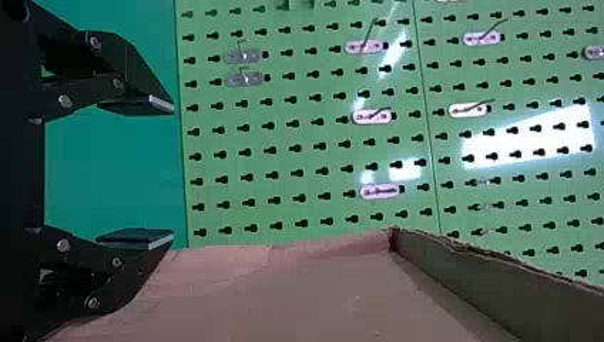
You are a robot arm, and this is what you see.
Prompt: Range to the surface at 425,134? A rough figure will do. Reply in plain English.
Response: Approximately 24 inches.

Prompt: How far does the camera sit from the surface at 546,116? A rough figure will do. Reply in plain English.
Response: 24 inches from the camera.

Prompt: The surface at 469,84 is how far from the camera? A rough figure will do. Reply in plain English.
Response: The camera is 24 inches from the surface at 469,84.

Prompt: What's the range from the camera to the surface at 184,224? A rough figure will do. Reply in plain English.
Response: Approximately 23 inches.

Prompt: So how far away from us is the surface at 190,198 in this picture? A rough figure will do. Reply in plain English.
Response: Roughly 23 inches.

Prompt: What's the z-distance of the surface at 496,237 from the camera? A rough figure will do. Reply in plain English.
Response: Roughly 24 inches from the viewpoint.

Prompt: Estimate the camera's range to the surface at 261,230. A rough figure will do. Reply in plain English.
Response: It's roughly 23 inches from the lens.

